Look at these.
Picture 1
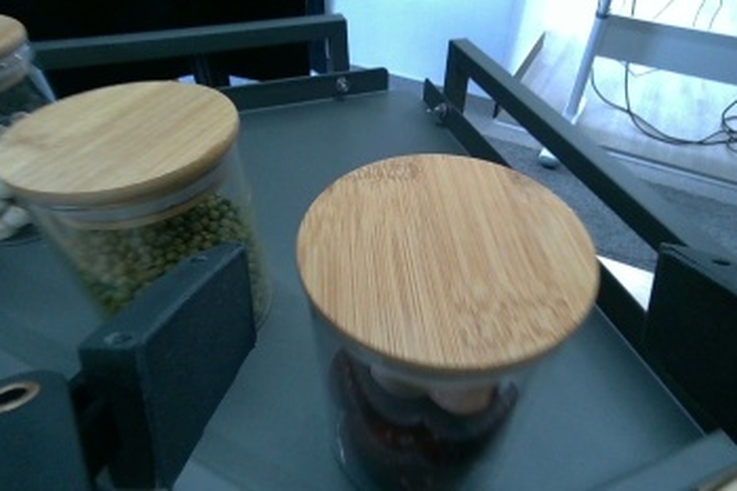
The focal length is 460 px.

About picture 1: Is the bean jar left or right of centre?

Left.

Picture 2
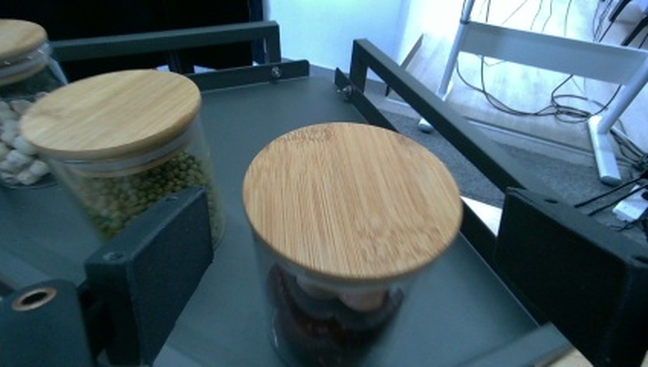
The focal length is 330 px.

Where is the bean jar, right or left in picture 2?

Left.

